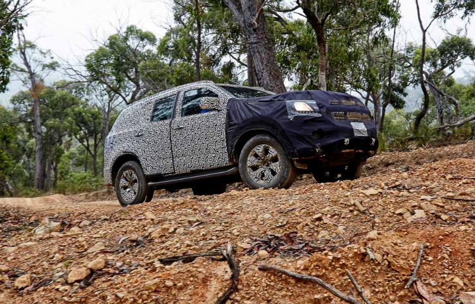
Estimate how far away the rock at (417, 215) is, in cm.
350.8
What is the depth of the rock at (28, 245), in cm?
444.7
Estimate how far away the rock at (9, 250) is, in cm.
434.4
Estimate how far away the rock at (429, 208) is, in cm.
358.8
